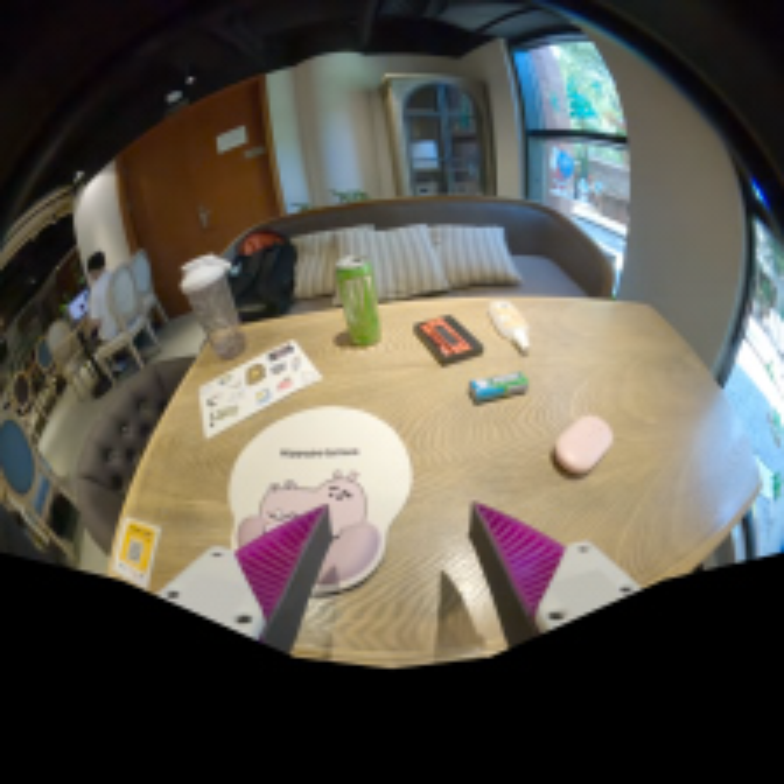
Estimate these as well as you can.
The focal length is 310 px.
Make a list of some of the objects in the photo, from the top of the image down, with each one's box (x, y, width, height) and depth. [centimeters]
1. striped pillow: [430, 224, 92, 63]; 116.6 cm
2. striped pillow: [336, 224, 112, 77]; 118.2 cm
3. striped pillow: [290, 224, 84, 77]; 133.8 cm
4. black backpack: [228, 231, 70, 91]; 122.3 cm
5. green drink can: [336, 256, 46, 90]; 45.1 cm
6. clear plastic cup: [182, 256, 63, 104]; 44.2 cm
7. green blue small packet: [469, 371, 59, 31]; 39.9 cm
8. white cartoon placemat: [228, 406, 185, 189]; 35.5 cm
9. pink oval case: [553, 416, 59, 56]; 31.0 cm

